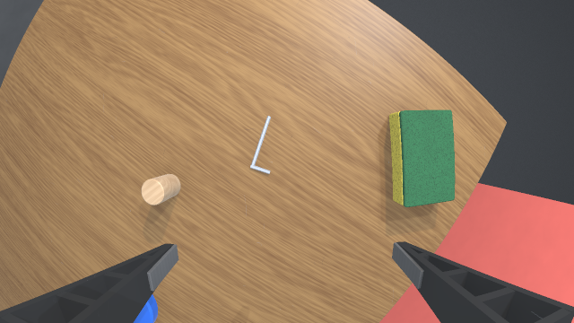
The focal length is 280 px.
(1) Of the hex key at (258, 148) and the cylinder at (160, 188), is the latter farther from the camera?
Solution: No
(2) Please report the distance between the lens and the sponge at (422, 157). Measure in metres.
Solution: Close to 0.271 metres.
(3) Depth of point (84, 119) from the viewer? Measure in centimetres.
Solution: That's 29.6 centimetres.
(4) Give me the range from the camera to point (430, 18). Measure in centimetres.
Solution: 114.2 centimetres or so.
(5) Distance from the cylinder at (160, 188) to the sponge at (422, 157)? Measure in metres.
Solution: Looks like 0.268 metres.
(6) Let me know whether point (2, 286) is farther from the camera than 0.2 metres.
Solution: Yes
